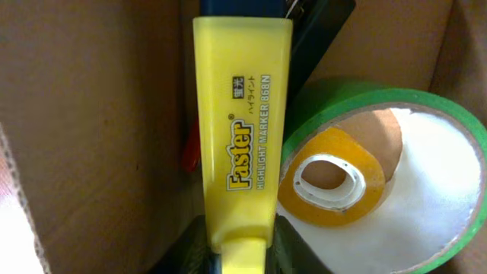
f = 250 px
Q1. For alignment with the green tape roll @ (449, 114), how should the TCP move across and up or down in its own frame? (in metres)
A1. The gripper should go 0.072 m to the right and 0.043 m up.

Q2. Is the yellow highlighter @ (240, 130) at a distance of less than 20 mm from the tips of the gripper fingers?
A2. no

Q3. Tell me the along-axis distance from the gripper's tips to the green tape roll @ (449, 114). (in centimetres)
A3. Close to 0.9 cm.

